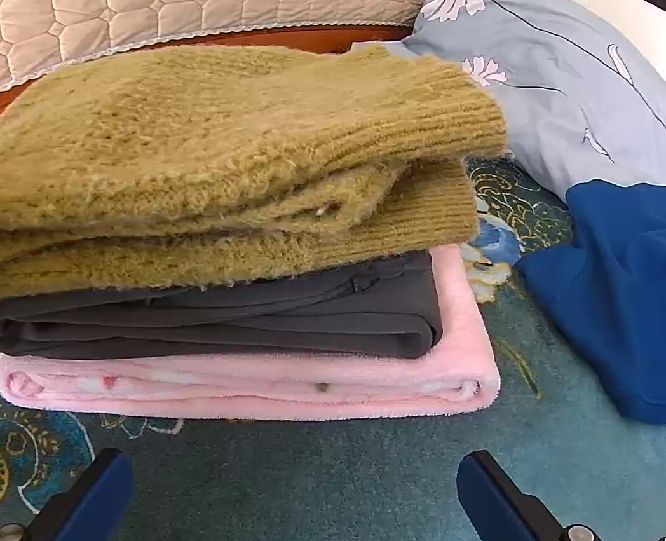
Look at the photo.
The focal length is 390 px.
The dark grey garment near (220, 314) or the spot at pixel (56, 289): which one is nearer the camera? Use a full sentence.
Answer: From the camera's viewpoint, the closer of the dark grey garment near (220, 314) and the spot at pixel (56, 289) is the spot at pixel (56, 289).
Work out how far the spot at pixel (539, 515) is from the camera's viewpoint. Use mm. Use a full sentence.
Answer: In this image, the depth of the spot at pixel (539, 515) is roughly 66 mm.
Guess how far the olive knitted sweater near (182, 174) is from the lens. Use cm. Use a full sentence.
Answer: The range from the camera to the olive knitted sweater near (182, 174) is 10.7 cm.
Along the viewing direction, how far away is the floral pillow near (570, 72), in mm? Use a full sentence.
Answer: The floral pillow near (570, 72) is at a depth of 506 mm.
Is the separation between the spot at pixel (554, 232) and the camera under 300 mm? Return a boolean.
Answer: False
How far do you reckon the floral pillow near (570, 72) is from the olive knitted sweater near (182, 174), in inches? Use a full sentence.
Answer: The floral pillow near (570, 72) and the olive knitted sweater near (182, 174) are 26.6 in apart.
